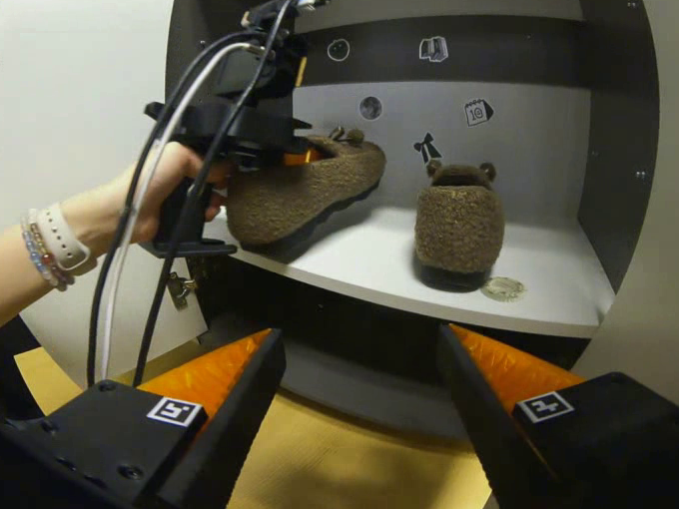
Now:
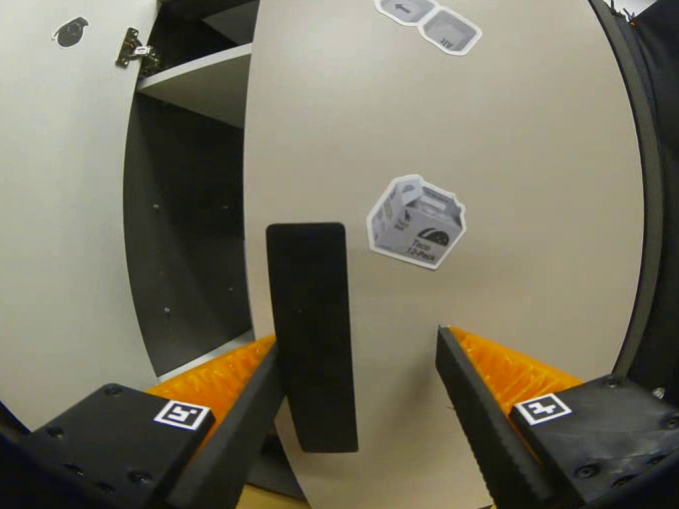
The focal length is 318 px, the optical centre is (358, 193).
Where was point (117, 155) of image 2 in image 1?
[167, 3]
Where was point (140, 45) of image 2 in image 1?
out of view
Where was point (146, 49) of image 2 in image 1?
out of view
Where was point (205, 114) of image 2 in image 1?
out of view
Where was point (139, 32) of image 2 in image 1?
out of view
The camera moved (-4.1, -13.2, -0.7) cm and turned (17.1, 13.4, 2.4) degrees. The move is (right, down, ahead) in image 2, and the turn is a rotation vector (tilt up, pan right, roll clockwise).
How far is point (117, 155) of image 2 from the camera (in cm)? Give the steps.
Same point in image 1: (167, 3)
Lens distortion: too large to triangulate
Estimated depth ≈ 29.6 cm
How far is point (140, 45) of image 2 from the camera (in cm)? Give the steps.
Same point in image 1: out of view, so can't triangulate
Estimated depth ≈ 30.6 cm
